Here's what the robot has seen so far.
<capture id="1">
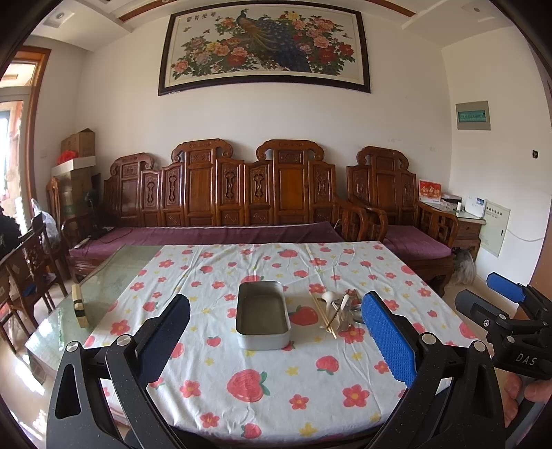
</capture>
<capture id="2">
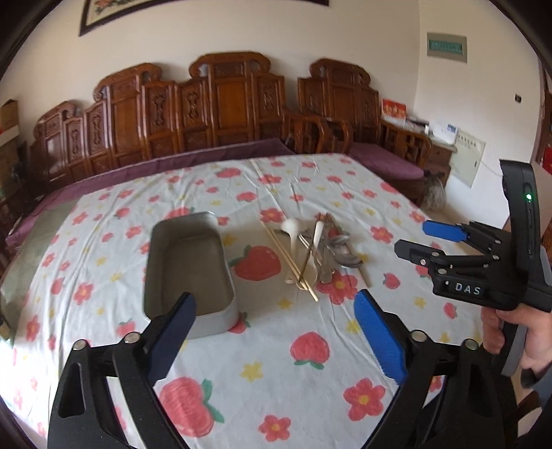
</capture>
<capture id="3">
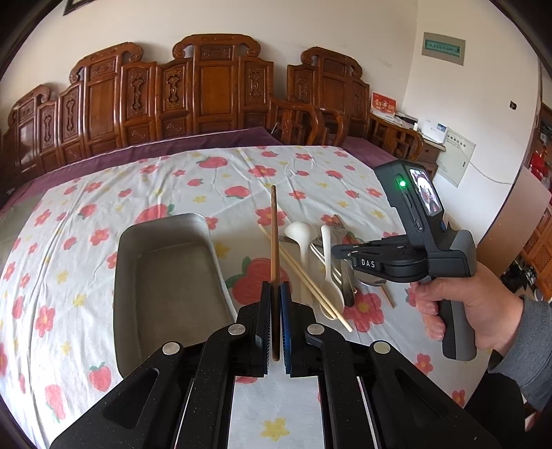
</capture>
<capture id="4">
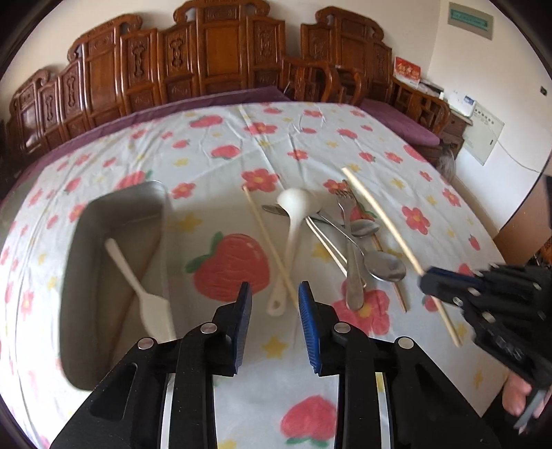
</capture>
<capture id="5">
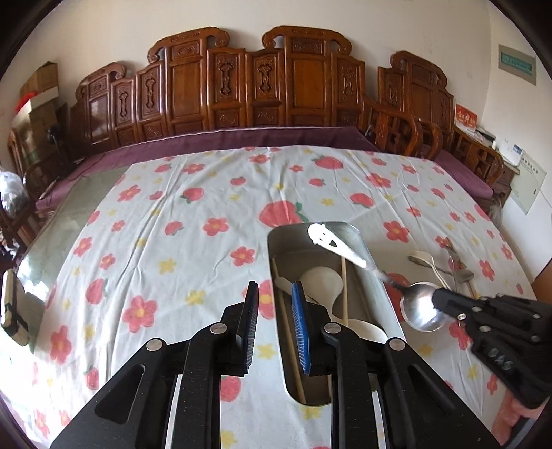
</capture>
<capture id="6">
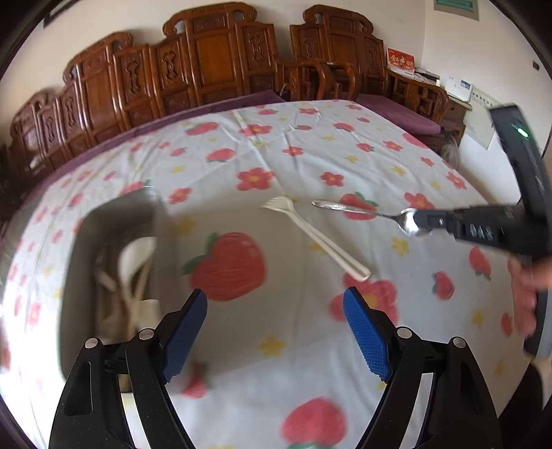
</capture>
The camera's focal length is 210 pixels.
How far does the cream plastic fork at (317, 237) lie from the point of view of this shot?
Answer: It's 0.22 meters away.
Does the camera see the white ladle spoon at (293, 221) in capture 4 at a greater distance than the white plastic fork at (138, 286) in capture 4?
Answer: Yes.
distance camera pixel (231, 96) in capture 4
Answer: It's roughly 0.87 meters from the lens.
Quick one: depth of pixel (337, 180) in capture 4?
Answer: Depth: 0.31 meters.
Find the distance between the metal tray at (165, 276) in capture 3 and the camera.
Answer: It's about 0.25 meters away.
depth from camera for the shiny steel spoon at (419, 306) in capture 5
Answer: Approximately 0.15 meters.
